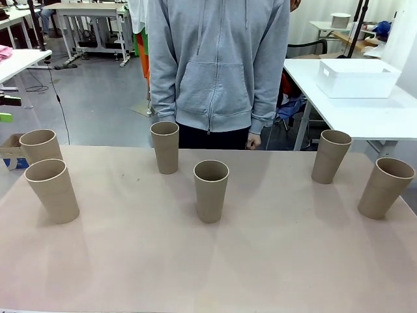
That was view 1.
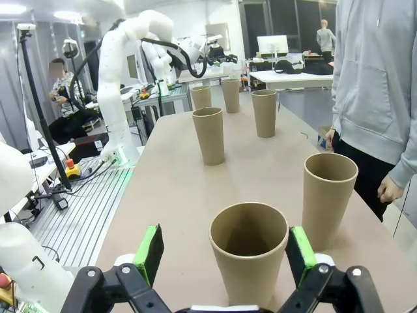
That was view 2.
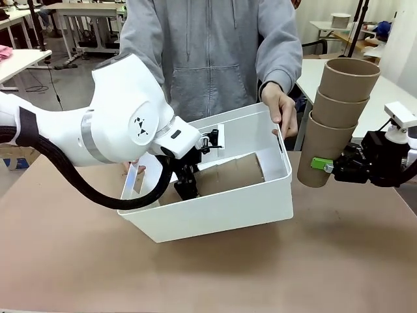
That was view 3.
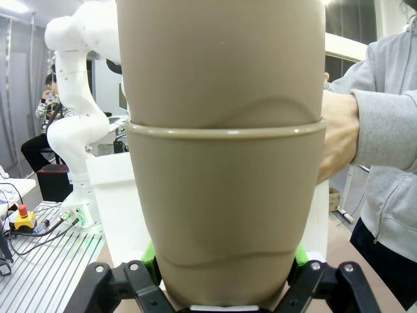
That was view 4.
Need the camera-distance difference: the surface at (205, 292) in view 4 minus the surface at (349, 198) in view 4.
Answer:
Around -248.4 centimetres, I think.
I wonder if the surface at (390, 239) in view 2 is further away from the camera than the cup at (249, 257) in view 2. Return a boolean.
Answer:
true
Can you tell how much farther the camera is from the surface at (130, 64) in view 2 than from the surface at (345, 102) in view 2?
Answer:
by 263.8 centimetres
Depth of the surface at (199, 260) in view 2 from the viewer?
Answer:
Estimated at 40.9 centimetres.
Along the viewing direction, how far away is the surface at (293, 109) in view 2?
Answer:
Maybe 386.9 centimetres.
